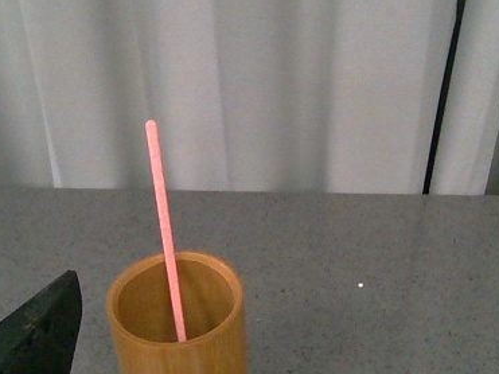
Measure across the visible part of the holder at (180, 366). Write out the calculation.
True size ≈ 7.5 cm
Opposite edges: (120, 370), (246, 363)
Apparent size = sqrt((246 - 120)^2 + (370 - 363)^2) = 126 px
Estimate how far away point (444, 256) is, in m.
0.549
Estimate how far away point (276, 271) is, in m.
0.532
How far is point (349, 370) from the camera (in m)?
0.427
